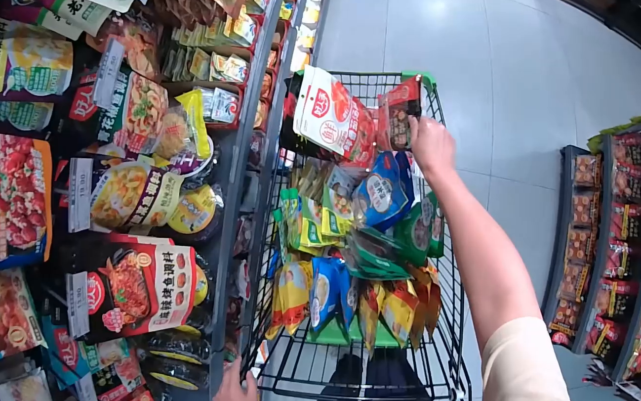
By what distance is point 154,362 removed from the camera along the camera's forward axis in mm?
716

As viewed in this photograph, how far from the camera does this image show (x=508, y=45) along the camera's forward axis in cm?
141.8

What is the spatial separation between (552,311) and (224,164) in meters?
1.661

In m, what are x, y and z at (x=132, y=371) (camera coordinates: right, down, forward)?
(-0.510, 0.466, 0.611)

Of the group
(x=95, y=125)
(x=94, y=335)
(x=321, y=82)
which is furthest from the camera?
(x=321, y=82)

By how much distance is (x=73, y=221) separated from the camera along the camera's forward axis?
307mm

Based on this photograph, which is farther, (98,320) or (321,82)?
(321,82)

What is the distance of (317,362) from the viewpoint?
1.231m

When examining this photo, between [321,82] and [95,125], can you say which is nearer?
[95,125]

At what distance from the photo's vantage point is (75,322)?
306 mm

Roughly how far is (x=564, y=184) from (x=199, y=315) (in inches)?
69.07

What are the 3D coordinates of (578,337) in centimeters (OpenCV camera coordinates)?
(119.9, 62.2, 90.5)

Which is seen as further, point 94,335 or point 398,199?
point 398,199

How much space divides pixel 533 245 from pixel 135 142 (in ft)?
5.721

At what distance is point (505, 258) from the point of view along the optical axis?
1.016ft

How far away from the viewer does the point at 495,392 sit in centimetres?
21.5

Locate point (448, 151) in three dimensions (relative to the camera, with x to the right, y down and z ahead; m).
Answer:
(0.224, -0.085, 0.492)

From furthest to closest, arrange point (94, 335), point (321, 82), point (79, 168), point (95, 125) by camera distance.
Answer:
point (321, 82)
point (95, 125)
point (94, 335)
point (79, 168)

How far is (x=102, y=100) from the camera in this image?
12.95 inches

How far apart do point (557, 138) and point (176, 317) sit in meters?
1.980

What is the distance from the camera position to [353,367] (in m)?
1.129

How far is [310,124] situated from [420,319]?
1.675ft

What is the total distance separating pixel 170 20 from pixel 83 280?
2.216 feet
